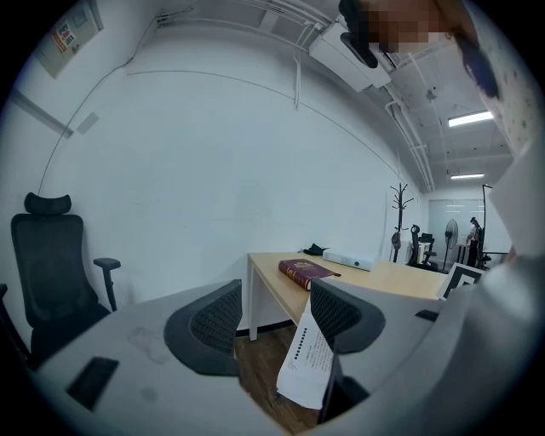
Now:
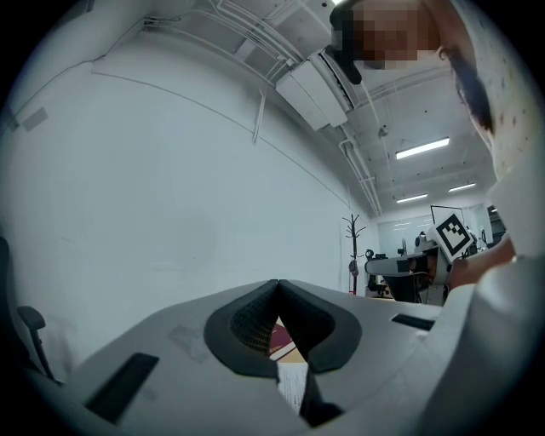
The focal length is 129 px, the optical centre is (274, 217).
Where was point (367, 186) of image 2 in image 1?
[418, 154]
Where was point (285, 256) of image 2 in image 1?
[329, 217]
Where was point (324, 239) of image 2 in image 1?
[369, 206]
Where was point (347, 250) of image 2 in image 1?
[392, 221]
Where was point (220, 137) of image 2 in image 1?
[264, 107]
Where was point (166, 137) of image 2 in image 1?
[217, 113]
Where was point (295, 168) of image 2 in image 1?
[339, 131]
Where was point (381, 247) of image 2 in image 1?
[429, 226]
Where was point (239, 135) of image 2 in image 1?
[281, 103]
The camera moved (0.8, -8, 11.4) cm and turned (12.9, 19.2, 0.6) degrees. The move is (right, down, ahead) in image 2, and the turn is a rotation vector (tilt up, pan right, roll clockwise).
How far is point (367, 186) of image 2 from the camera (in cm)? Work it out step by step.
Match in image 1: (418, 154)
Lens distortion: too large to triangulate
Depth ~ 280.2 cm
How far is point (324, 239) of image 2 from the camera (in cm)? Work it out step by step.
Match in image 1: (369, 206)
Lens distortion: too large to triangulate
Depth ~ 161.8 cm
